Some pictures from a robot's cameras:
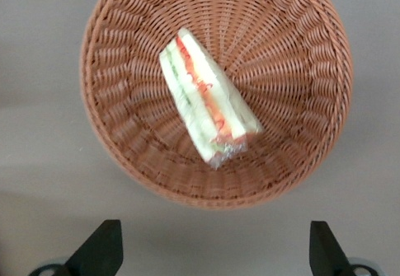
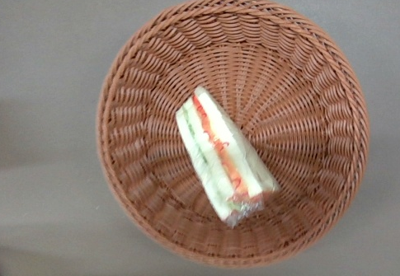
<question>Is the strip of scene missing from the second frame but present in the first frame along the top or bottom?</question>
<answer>Bottom.</answer>
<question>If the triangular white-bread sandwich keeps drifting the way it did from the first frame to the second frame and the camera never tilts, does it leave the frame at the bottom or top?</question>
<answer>Bottom.</answer>
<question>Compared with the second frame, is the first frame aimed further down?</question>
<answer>Yes.</answer>
